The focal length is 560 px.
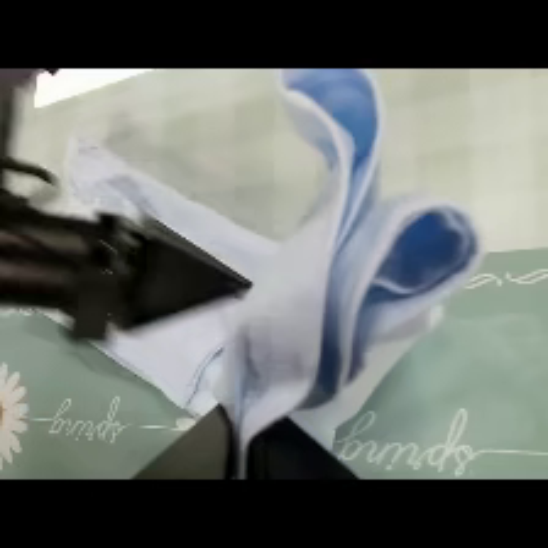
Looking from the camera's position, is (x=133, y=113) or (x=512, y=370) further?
(x=133, y=113)

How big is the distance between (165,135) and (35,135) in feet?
0.590

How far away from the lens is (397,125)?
424 mm

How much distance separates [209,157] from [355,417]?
10.26 inches

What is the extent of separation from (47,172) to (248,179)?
0.821ft

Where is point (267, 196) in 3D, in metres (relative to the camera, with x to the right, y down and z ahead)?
(0.025, -0.091, 0.475)

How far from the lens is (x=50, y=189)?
0.603 metres

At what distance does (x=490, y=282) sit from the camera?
385mm

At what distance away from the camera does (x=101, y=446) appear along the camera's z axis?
0.542 metres

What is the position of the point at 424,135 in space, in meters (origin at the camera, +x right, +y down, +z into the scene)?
(0.137, -0.125, 0.414)

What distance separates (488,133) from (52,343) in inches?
17.53

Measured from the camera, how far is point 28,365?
1.970 feet

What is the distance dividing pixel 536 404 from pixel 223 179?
0.991 feet

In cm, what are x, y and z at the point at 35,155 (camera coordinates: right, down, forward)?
(-22.4, -16.5, 62.1)

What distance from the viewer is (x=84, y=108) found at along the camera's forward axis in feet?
1.925

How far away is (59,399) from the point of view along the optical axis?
1.882 feet

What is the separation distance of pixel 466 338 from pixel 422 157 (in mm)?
136

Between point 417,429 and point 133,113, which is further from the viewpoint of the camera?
point 133,113

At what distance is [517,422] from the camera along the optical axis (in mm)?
371

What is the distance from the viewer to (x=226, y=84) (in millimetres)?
501

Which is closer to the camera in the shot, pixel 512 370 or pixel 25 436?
pixel 512 370
